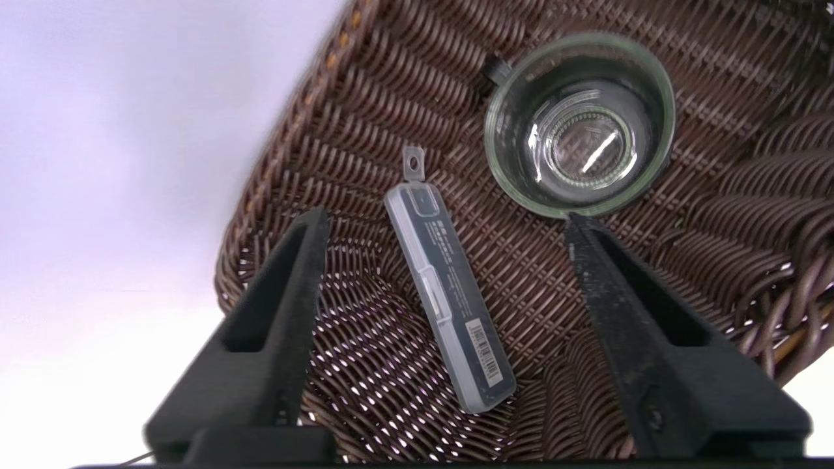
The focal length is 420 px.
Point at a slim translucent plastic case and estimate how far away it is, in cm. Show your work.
Position in the image: (447, 286)
Opposite edges: (403, 182), (494, 407)
Span in pixels = √((494 − 403)² + (407 − 182)²) = 243 px
True span ≈ 13.0 cm
Distance = focal length × true span / span in pixels = 420 × 13.0 / 243 = 22.5 cm
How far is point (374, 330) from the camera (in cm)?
24.5
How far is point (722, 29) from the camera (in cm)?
19.6
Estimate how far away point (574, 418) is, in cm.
16.8
